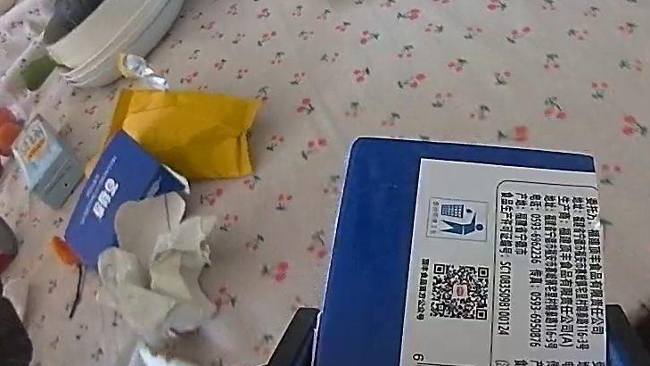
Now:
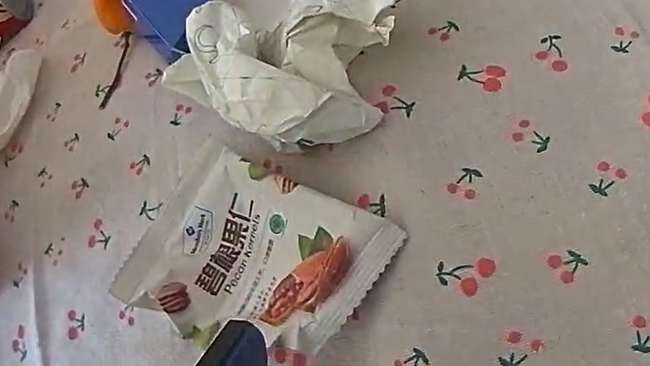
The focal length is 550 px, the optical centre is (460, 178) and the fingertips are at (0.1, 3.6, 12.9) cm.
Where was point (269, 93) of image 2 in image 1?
[142, 306]
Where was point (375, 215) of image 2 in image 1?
out of view
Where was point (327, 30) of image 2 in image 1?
[174, 260]
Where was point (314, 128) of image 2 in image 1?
[172, 324]
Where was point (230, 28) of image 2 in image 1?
[122, 265]
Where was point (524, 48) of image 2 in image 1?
[302, 245]
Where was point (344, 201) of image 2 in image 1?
[200, 365]
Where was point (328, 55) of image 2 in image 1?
[176, 276]
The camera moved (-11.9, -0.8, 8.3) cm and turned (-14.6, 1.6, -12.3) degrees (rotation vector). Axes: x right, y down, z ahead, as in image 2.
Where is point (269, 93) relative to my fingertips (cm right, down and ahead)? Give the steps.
Same point in image 1: (142, 306)
Lens distortion: too large to triangulate
Depth: about 17.1 cm
Right of the camera: about -6.3 cm
Down from the camera: about -2.8 cm
Offset = (right, down, depth) - fingertips = (-6.3, -2.8, 17.1) - (0.1, 3.6, 12.9) = (-6.4, -6.4, 4.2) cm
If I closed now, would that point be between the fingertips? no
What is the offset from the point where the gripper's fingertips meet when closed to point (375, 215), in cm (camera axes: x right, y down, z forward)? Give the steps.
Same point in image 1: out of view, so can't triangulate
Depth: about 17.8 cm
Right of the camera = (x - centre x) * depth / focal length = (375 - 460) * 17.8 / 550 = -2.8 cm
Down from the camera = (y - centre y) * depth / focal length = (215 - 178) * 17.8 / 550 = 1.2 cm
Offset = (right, down, depth) - fingertips = (-2.8, 1.2, 17.8) - (0.1, 3.6, 12.9) = (-2.9, -2.4, 4.9) cm
If I closed now, would that point be between the fingertips? no
